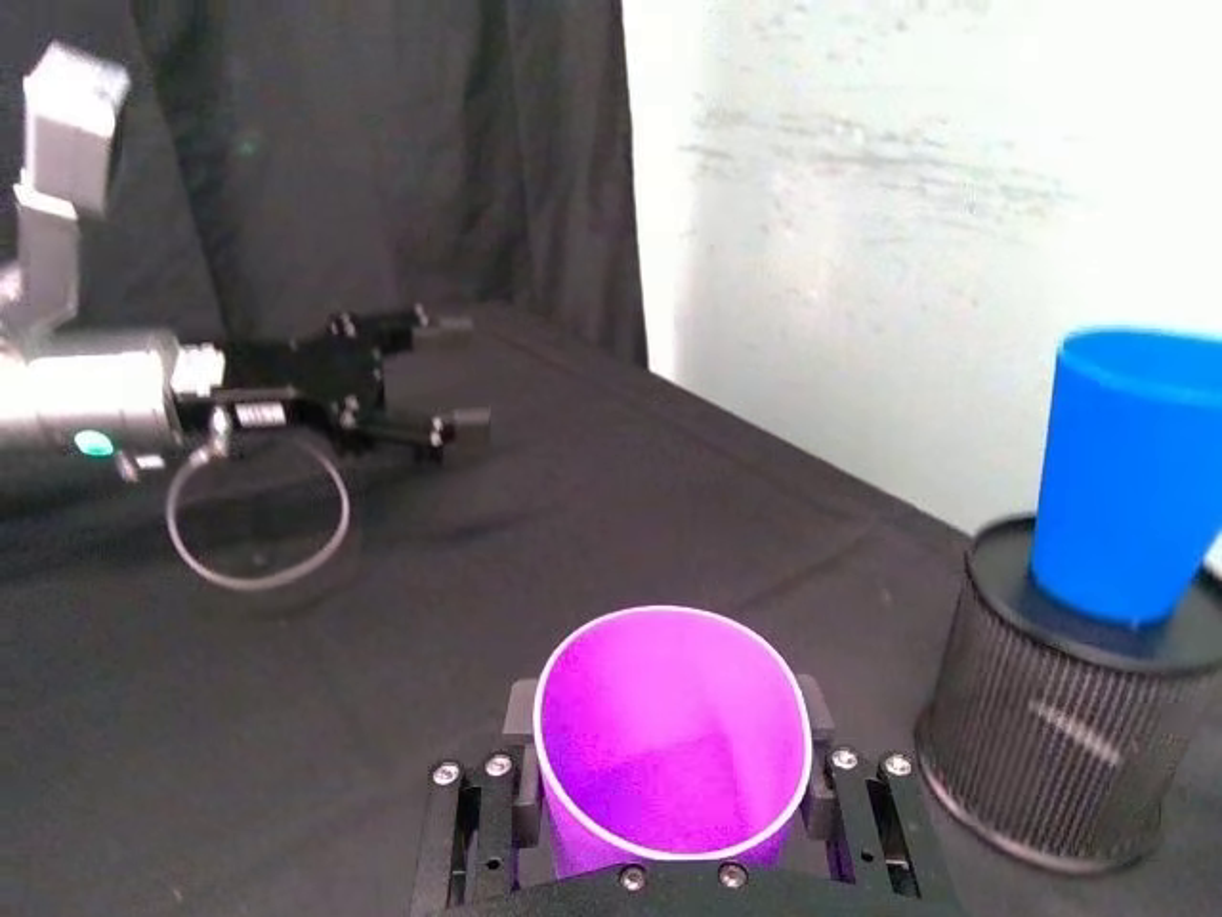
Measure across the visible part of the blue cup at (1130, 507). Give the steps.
Physical size: about 9.6 cm
Edge pixels: (1116, 621), (1153, 331)
Size in pixels = sqrt((1153 - 1116)^2 + (621 - 331)^2) = 292 px
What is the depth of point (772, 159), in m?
0.869
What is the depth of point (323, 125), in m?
0.780
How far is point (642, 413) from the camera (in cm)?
61.0
